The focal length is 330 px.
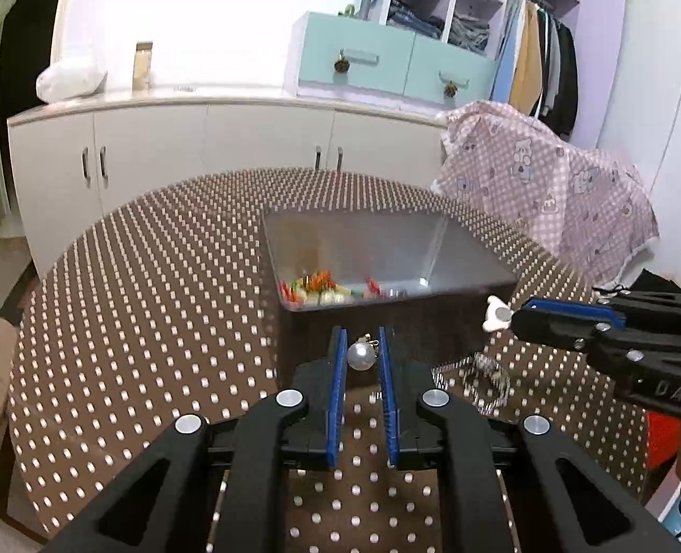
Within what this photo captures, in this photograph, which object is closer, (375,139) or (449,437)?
(449,437)

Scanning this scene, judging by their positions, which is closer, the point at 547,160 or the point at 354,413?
the point at 354,413

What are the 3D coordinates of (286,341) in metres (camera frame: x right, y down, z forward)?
(-0.024, 0.029, 0.143)

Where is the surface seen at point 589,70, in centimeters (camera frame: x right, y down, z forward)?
(109.8, -90.1, 92.7)

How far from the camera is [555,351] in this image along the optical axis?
0.737 feet

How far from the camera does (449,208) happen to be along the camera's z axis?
1.456 feet

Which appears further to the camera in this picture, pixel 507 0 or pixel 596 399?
pixel 507 0

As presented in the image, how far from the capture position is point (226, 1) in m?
0.902

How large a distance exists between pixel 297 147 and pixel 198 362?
86.7 cm

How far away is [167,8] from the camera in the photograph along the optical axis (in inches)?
33.21

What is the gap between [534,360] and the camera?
0.703ft

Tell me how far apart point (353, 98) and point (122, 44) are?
1.029m

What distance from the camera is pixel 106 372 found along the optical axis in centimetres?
15.2

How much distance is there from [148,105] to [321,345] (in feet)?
3.070

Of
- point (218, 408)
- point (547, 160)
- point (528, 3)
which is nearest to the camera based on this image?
point (218, 408)

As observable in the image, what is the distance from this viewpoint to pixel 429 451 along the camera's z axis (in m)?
0.065

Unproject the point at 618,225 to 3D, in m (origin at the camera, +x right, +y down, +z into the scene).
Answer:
(0.929, -0.155, 0.802)

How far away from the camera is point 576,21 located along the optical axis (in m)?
0.871

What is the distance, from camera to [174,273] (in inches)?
9.45

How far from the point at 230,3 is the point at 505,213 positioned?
4.261 feet

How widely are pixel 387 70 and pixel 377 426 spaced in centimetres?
108.9

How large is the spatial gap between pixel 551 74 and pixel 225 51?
4.428ft

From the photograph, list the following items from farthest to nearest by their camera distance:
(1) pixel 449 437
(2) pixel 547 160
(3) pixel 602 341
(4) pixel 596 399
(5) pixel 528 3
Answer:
1. (5) pixel 528 3
2. (2) pixel 547 160
3. (4) pixel 596 399
4. (3) pixel 602 341
5. (1) pixel 449 437
